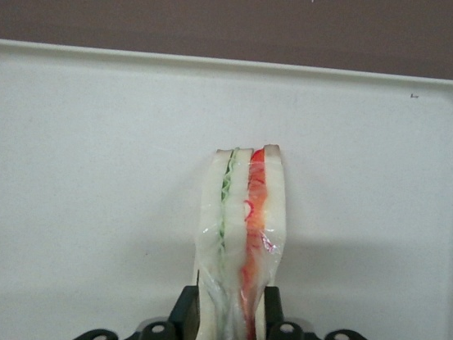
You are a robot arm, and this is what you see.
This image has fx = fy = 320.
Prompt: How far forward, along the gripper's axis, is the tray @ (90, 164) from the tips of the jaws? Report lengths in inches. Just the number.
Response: 2.8

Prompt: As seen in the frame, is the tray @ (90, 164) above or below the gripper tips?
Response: above

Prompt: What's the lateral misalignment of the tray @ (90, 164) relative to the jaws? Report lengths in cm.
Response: 10.3 left

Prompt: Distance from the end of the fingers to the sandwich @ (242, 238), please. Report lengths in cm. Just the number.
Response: 3.4

